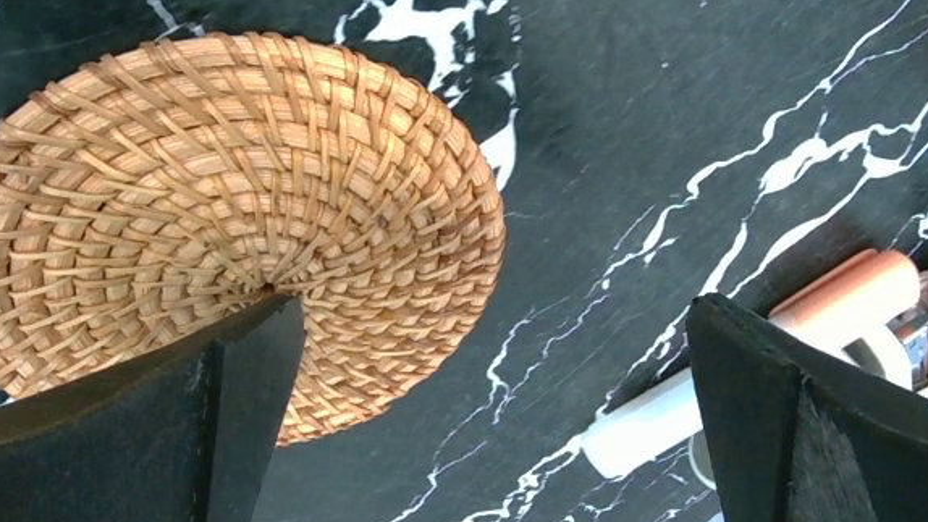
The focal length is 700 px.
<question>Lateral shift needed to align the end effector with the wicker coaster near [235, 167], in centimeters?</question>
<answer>The horizontal offset in the image from the tool tip to the wicker coaster near [235, 167] is 4.5 centimeters to the left.</answer>
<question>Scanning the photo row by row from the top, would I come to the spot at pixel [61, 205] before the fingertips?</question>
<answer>Yes.</answer>
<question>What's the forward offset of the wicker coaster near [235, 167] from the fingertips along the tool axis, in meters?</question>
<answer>Along the gripper's pointing direction, the wicker coaster near [235, 167] lies ahead of the fingertips by 0.008 meters.</answer>
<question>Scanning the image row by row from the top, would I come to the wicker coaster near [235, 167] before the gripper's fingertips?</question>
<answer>Yes.</answer>
